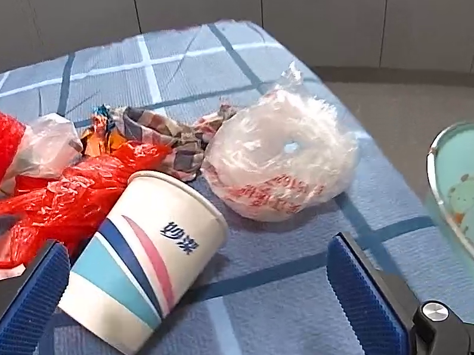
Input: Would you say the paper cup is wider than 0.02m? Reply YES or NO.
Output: YES
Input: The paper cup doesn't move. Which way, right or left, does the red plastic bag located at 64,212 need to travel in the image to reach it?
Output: right
